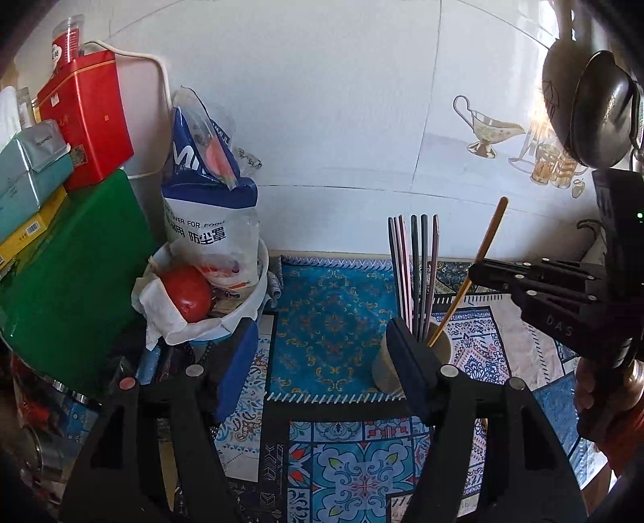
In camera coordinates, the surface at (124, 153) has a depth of 0.259 metres.
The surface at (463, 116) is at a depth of 0.246 metres.
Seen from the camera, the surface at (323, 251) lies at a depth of 0.433 metres.
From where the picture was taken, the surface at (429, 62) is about 0.202 metres away.
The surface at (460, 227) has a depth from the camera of 0.378 metres.
